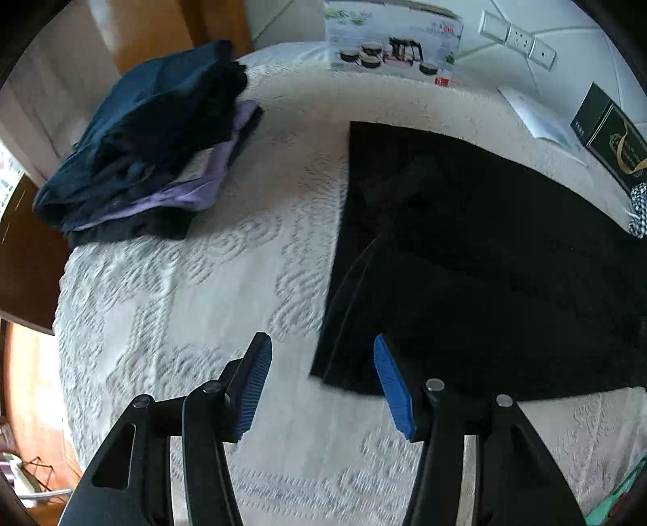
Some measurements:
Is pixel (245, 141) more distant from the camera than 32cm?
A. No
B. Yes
A.
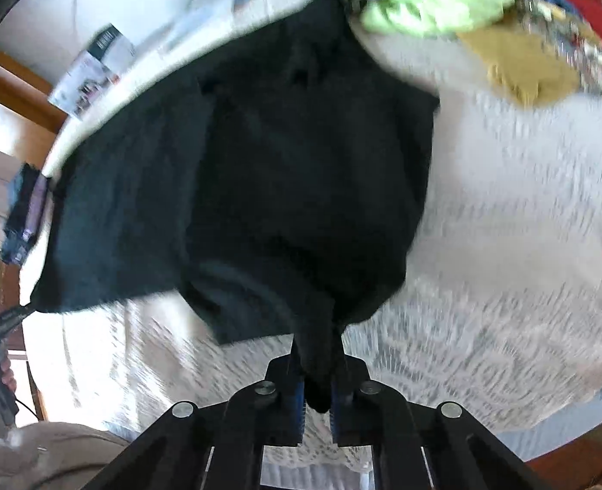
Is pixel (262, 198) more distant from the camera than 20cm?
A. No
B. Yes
A.
